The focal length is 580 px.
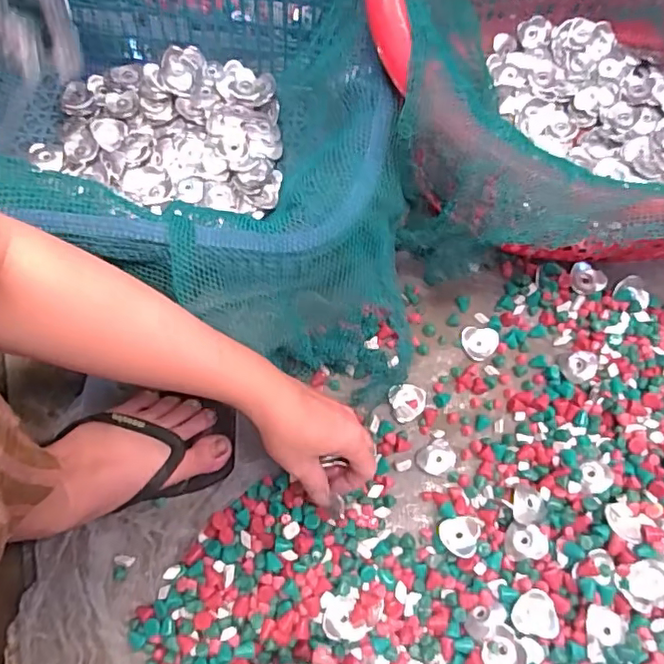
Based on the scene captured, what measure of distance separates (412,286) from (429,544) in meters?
0.252

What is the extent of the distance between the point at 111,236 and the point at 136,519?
248 mm

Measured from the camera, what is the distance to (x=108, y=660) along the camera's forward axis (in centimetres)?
46.9

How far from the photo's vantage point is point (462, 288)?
607mm

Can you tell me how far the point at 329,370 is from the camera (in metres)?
0.563

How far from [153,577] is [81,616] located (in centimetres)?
6.2

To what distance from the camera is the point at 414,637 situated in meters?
0.479

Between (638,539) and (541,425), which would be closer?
(638,539)

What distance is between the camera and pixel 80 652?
46.5cm

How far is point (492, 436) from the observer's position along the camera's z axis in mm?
560

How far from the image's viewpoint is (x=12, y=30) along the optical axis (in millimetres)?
467

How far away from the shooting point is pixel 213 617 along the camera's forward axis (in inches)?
19.16

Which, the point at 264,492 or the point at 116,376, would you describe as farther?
the point at 264,492

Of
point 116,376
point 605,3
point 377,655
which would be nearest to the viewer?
point 116,376

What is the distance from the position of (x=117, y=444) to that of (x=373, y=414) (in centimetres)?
23.3

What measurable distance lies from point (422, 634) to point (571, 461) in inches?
7.94

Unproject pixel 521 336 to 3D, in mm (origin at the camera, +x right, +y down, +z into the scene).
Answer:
(194, 5, 589)

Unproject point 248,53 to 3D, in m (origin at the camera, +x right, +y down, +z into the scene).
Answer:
(-0.095, -0.318, 0.657)

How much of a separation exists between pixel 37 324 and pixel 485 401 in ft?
1.325

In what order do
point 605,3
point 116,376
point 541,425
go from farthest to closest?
1. point 605,3
2. point 541,425
3. point 116,376

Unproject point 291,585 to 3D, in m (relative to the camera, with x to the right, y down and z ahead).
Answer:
(-0.034, 0.213, 0.484)

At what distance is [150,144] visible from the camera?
622mm

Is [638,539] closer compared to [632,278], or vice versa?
[638,539]
